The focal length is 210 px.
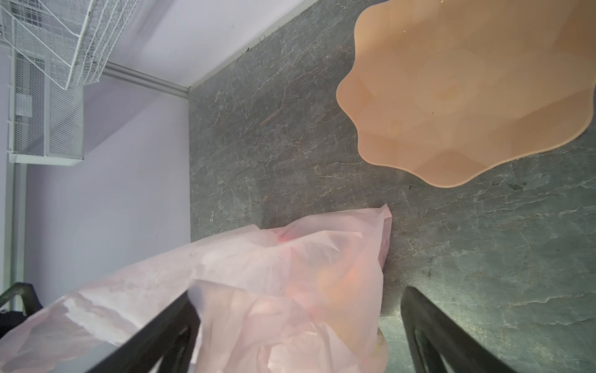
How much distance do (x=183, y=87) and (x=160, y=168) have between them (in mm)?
287

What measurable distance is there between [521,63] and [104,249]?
3.112ft

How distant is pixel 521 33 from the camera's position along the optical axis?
0.722 feet

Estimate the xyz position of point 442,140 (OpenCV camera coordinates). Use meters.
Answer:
(0.181, -0.048, 0.265)

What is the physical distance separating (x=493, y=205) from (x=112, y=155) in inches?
35.50

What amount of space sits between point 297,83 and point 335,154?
17.2cm

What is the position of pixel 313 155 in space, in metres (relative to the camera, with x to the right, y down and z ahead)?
(0.027, -0.048, 0.412)

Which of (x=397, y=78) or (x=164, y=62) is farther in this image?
(x=164, y=62)

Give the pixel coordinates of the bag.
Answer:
(257, 274)

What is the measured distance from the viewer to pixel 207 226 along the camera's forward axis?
0.666 meters

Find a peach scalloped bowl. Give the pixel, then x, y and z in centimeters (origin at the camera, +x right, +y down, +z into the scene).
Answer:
[467,96], at (20.8, -9.8, 25.9)

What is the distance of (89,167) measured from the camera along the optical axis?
603mm

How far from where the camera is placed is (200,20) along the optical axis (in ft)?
1.597

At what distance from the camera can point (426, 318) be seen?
7.8 centimetres

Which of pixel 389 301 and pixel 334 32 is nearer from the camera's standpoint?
pixel 389 301

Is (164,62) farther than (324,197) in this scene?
Yes

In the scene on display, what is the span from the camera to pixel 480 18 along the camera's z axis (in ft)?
0.796

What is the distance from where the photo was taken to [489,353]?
6.1cm

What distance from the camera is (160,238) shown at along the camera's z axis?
710mm
